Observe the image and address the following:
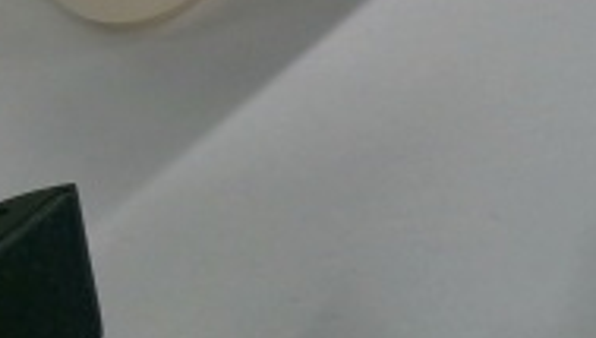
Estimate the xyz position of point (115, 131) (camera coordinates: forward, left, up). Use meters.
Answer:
(0.173, 0.044, 0.009)

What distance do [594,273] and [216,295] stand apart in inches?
2.98

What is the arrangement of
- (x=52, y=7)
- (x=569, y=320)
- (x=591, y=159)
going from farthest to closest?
(x=52, y=7) → (x=591, y=159) → (x=569, y=320)

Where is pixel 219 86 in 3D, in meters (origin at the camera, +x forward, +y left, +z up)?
(0.176, 0.019, 0.020)

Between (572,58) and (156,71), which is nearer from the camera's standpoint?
(572,58)

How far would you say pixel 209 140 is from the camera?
0.544ft

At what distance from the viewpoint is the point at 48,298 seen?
0.084 m

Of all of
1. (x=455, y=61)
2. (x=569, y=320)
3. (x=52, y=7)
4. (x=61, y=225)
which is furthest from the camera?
(x=52, y=7)

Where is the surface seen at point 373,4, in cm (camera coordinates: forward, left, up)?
(18.4, -2.0, 4.3)

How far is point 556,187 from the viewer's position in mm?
140

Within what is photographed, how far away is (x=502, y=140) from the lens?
0.150 m

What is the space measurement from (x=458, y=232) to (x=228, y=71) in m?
0.074

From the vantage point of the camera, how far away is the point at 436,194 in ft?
0.476

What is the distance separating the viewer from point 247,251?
0.145 meters

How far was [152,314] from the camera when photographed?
141mm

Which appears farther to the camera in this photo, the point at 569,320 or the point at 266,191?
the point at 266,191

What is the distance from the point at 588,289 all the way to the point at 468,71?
2.45 inches

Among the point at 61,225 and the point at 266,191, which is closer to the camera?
the point at 61,225

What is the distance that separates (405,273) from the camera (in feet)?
0.443

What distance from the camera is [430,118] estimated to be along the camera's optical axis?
0.517 feet

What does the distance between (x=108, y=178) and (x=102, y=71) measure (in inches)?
1.42

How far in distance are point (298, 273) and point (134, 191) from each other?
0.046 meters
